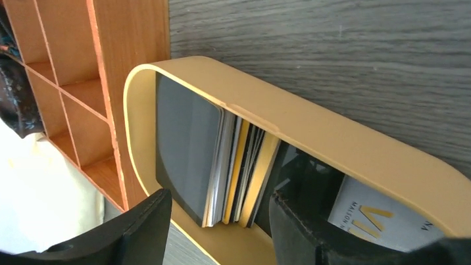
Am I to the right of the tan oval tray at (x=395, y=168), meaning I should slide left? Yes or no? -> No
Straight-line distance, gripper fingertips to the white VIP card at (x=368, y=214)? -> That's about 70 mm.
